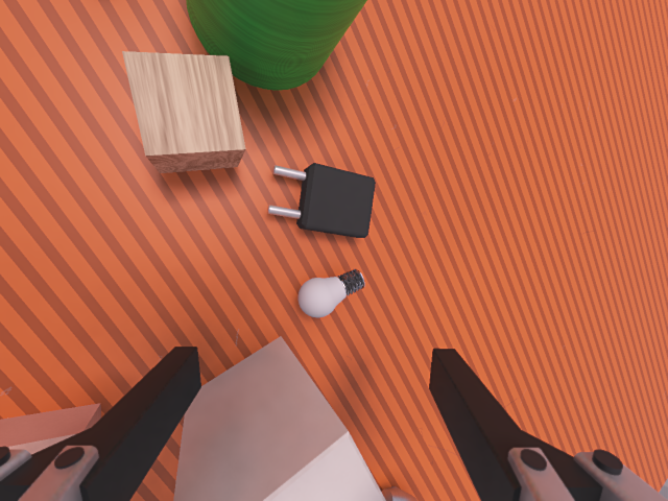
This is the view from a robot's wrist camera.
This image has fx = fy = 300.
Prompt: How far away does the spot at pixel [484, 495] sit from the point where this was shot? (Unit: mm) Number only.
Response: 70

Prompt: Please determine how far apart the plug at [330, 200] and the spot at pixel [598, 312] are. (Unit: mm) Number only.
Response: 271

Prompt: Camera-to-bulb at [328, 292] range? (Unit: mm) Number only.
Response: 145

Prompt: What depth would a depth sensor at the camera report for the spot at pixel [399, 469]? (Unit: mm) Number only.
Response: 190

